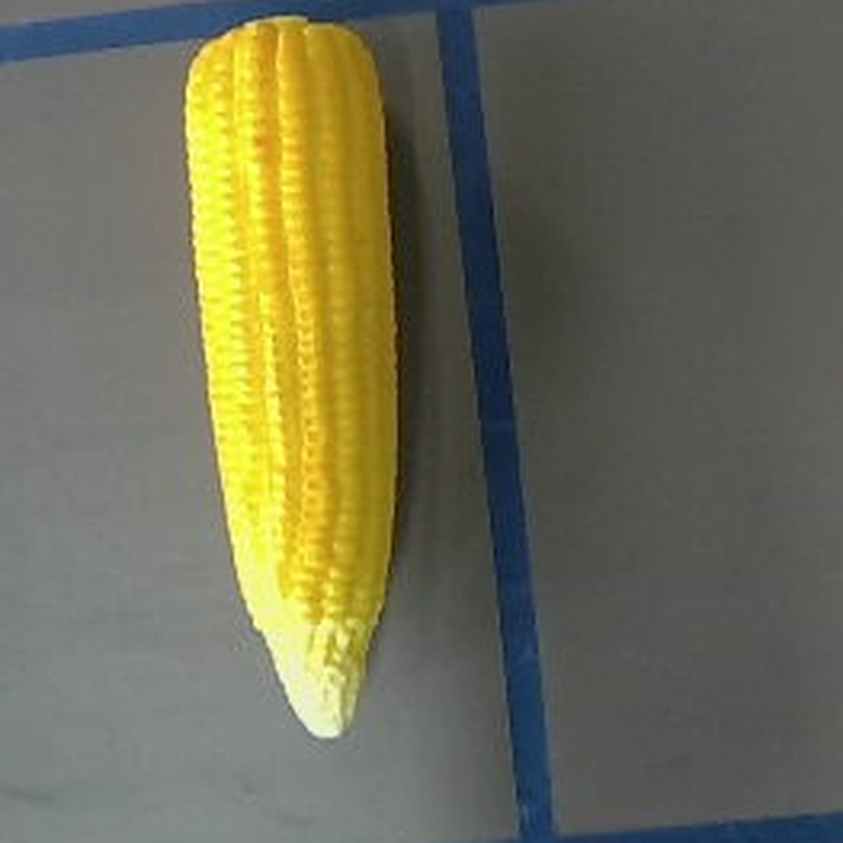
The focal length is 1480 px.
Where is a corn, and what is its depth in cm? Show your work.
Position in the image: (280, 100)
Edge pixels: (277, 19), (325, 736)
Size in the image = √((325 − 277)² + (736 − 19)²) = 719 px
Physical size ≈ 18.4 cm
Depth = focal length × physical size / size in the image = 1480 × 18.4 / 719 = 37.9 cm
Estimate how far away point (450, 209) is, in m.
0.40
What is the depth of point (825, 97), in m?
0.39
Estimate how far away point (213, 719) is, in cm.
42.1
